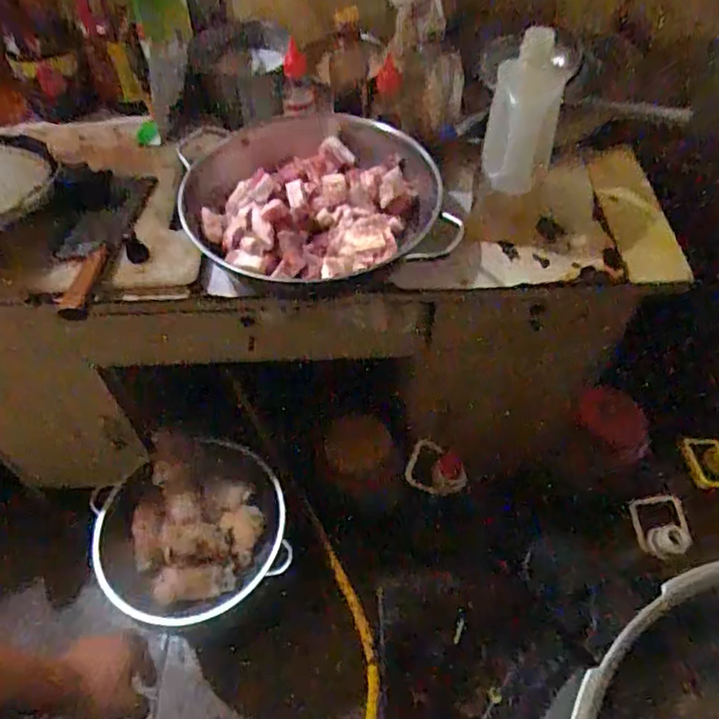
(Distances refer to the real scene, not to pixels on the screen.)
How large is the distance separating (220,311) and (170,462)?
37.0 centimetres

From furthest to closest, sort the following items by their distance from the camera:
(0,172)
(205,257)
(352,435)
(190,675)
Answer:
1. (190,675)
2. (352,435)
3. (0,172)
4. (205,257)

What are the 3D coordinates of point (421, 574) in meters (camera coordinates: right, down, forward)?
(0.110, 0.379, 1.064)

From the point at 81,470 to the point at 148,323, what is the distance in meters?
0.356

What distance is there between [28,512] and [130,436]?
0.223 metres

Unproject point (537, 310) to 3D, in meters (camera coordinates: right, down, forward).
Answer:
(0.243, -0.067, 0.825)

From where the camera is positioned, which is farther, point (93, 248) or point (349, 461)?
point (349, 461)

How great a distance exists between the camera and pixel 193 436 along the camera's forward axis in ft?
3.369

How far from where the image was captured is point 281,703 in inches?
45.24

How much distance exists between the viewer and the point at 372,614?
1.084 m

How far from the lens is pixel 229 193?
83.1 centimetres

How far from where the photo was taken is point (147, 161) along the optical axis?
2.976 ft

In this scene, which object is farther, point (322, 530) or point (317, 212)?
point (322, 530)

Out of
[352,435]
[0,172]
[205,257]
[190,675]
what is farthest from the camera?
[190,675]

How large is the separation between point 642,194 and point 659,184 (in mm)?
34

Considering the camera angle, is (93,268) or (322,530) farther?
(322,530)

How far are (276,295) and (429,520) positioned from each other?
53.1 centimetres

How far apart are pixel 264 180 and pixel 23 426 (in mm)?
611

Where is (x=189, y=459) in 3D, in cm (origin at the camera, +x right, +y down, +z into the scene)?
(-29.2, 17.2, 104.0)

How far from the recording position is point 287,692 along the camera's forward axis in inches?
45.58

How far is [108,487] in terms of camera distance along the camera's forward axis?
104.0 cm

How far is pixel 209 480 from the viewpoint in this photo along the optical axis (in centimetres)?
104.6

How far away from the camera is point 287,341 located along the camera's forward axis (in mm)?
852
